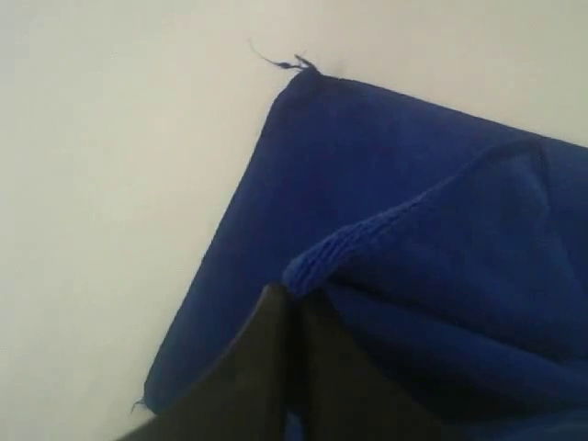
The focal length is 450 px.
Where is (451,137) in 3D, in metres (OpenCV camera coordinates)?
(0.108, -0.043, 0.309)

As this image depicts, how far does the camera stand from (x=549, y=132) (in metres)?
0.287

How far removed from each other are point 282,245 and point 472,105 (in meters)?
0.164

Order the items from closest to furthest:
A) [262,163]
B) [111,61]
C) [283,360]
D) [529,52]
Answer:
[283,360]
[529,52]
[262,163]
[111,61]

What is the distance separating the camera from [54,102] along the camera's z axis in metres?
0.477

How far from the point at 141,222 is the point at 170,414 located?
1.142 ft

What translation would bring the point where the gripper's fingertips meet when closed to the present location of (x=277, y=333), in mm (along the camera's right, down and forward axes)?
(-2, -5, -30)

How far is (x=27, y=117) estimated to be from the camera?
0.488 metres

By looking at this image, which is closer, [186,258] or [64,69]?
[186,258]

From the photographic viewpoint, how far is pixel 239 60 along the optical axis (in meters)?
0.399

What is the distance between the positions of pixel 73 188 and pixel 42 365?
0.158 meters

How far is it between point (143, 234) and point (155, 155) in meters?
0.072

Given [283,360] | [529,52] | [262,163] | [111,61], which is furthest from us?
[111,61]

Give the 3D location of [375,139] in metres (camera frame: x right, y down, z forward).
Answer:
(0.060, -0.045, 0.330)

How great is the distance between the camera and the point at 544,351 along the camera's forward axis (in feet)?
0.856

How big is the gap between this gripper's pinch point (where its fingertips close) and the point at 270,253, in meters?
0.216

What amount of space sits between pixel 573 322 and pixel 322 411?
0.251 metres

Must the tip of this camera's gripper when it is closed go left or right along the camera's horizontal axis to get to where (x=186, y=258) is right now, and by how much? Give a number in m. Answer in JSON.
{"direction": "left", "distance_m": 0.086}

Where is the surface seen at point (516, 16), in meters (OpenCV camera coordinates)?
(0.154, -0.126, 0.314)

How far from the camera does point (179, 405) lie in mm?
67

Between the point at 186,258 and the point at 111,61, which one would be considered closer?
the point at 186,258

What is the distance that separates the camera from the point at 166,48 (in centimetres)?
43.6

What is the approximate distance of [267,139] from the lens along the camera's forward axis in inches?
14.43

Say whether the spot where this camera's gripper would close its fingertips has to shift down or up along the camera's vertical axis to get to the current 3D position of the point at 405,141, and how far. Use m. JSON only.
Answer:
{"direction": "up", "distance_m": 0.074}

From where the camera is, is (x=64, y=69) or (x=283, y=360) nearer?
(x=283, y=360)

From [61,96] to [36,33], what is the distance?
0.350 ft

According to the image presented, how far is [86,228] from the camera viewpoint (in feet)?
1.359
